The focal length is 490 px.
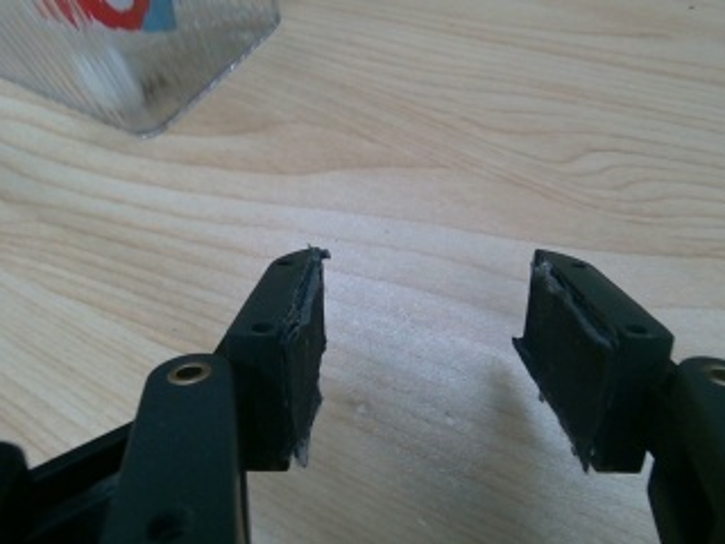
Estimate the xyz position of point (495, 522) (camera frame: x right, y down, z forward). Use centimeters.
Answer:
(2.8, 5.2, 10.1)

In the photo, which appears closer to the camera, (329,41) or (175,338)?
(175,338)

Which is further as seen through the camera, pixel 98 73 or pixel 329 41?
pixel 329 41

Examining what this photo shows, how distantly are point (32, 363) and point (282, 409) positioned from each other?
90 mm

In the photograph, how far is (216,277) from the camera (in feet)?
0.454

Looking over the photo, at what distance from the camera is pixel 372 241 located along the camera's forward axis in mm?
141

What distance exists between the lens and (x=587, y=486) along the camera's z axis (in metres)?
0.103

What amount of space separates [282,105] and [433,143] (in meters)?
0.056

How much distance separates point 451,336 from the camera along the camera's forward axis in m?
0.124

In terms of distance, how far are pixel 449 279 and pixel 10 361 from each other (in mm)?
116

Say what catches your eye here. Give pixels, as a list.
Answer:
- clear box [121,55]

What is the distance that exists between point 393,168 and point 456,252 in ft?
0.119

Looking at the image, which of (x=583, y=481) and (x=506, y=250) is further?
(x=506, y=250)

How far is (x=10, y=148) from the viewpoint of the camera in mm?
173

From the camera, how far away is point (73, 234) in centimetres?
15.0

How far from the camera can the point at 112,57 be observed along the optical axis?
14.8 centimetres

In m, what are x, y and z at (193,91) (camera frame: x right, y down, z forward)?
(-0.060, -0.064, 0.178)

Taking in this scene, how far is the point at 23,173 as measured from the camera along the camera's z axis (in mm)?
166
